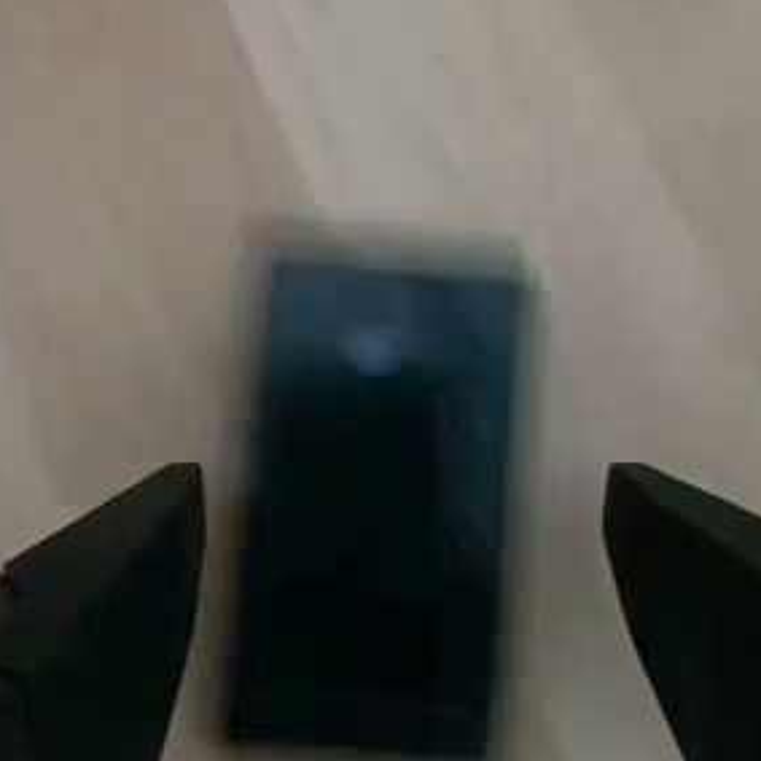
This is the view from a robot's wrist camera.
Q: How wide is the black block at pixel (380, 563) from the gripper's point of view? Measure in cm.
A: 3.6cm
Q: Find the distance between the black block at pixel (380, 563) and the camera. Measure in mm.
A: 117mm
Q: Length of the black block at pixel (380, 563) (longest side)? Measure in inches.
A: 2.6in
